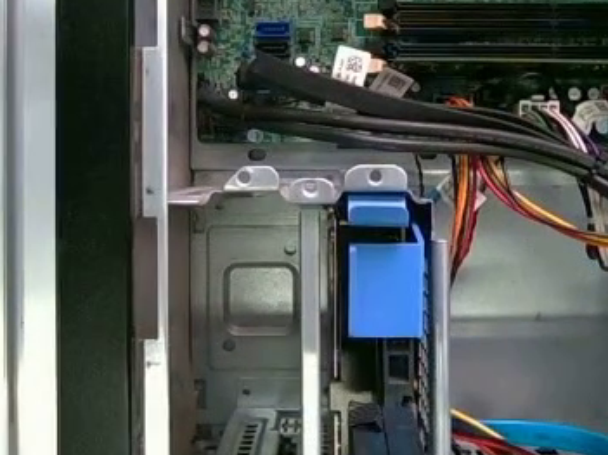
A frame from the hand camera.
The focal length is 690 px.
> I'd like the distance from the camera to the spot at pixel column 206, row 229.
A. 0.35 m
B. 0.51 m
C. 0.74 m
A.
> Is the drive cage at column 239, row 312 farther from the camera than the disk at column 376, row 291, or is it the other way around?
A. the drive cage
B. the disk
A.
> What depth would a depth sensor at the camera report for the spot at pixel column 321, row 130?
A. 2.52 m
B. 1.18 m
C. 0.55 m
D. 0.26 m
D.
> How far do you reckon the disk at column 376, row 291 is from the drive cage at column 239, row 312?
A. 0.09 m
B. 0.61 m
C. 0.17 m
D. 0.32 m
C.
> How far from the camera would you say the spot at pixel column 317, row 336 is?
A. 0.20 m
B. 0.10 m
A.
> Please tell me the depth of the spot at pixel column 12, row 52 as seen from the camera.
A. 0.56 m
B. 0.35 m
C. 0.21 m
B.
> Quick one: depth of the spot at pixel column 563, row 324?
A. 0.35 m
B. 0.12 m
C. 0.20 m
A.
